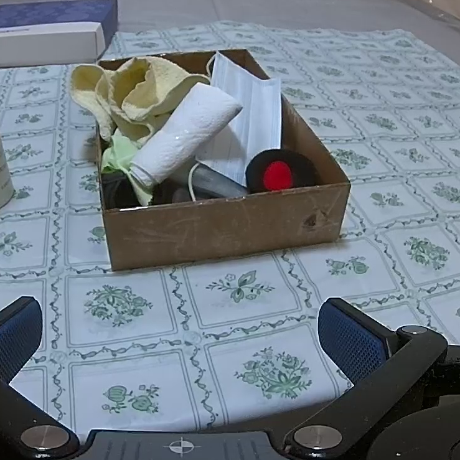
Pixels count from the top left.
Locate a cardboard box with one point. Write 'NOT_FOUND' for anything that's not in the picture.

(226,225)

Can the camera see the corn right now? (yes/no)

no

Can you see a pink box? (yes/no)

no

